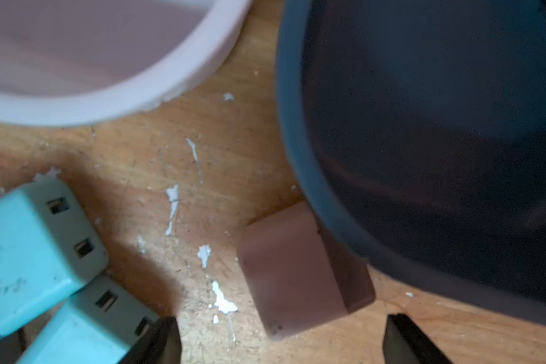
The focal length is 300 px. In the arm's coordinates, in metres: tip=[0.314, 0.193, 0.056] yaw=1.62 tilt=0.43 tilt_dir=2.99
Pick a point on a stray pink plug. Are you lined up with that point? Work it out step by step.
Stray pink plug: at (293, 275)
Spot straight below the gripper: (279, 306)
Error right in the picture ≈ 0.005 m
Error up in the picture ≈ 0.011 m
Picture right, in the arm's axes = (cos(yaw), sin(yaw)) = (cos(1.62), sin(1.62)) = (-0.049, 0.999)
Picture up, in the arm's axes = (-sin(yaw), cos(yaw)) = (-0.999, -0.049)
Move = error right · picture right + error up · picture up = 0.005 · (-0.049, 0.999) + 0.011 · (-0.999, -0.049) = (-0.011, 0.004) m
Goal = tip + move = (0.314, 0.193) + (-0.011, 0.004) = (0.303, 0.197) m
Length of the move = √((-0.011)² + 0.004²) = 0.012 m
Lined up (within 0.02 m)? 0.012 < 0.02, so yes
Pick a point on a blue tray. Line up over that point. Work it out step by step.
Blue tray: at (440, 110)
Spot straight below the gripper: (279, 306)
Error right in the picture ≈ 0.075 m
Error up in the picture ≈ 0.071 m
Picture right, in the arm's axes = (cos(yaw), sin(yaw)) = (cos(1.62), sin(1.62)) = (-0.049, 0.999)
Picture up, in the arm's axes = (-sin(yaw), cos(yaw)) = (-0.999, -0.049)
Move = error right · picture right + error up · picture up = 0.075 · (-0.049, 0.999) + 0.071 · (-0.999, -0.049) = (-0.075, 0.071) m
Goal = tip + move = (0.314, 0.193) + (-0.075, 0.071) = (0.239, 0.264) m
Length of the move = √((-0.075)² + 0.071²) = 0.103 m
Lined up to begin with (within 0.02 m)? 0.103 ≥ 0.02, so no
